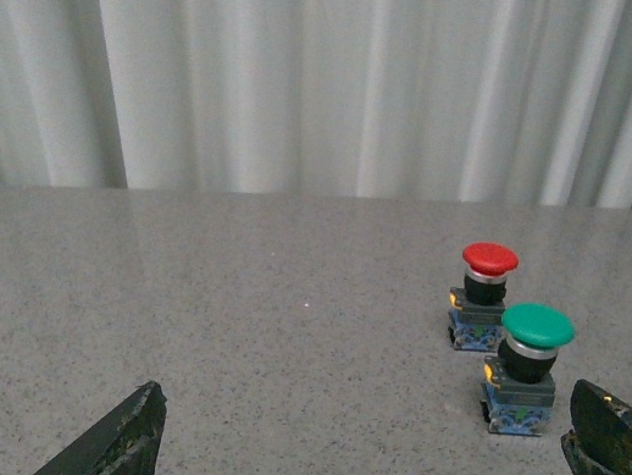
The Euclidean distance from the gripper fingertips to the green-capped button is 19.7 centimetres.
Along where the gripper points, the separation between its tips and the red cap is 22.7 centimetres.
Aligning the TCP with the red cap requires a shift to the right.
